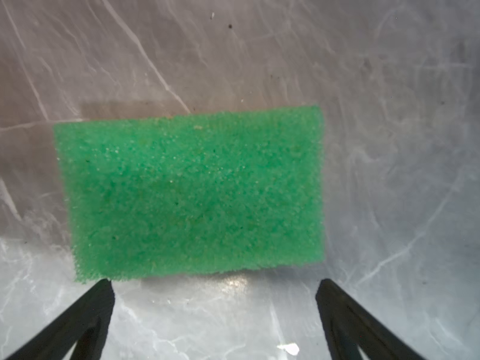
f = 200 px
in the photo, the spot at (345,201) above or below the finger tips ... above
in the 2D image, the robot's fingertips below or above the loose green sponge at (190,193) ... below
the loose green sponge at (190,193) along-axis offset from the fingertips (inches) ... 1.2
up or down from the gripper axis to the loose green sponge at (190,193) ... up
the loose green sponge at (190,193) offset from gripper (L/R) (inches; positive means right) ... -0.5
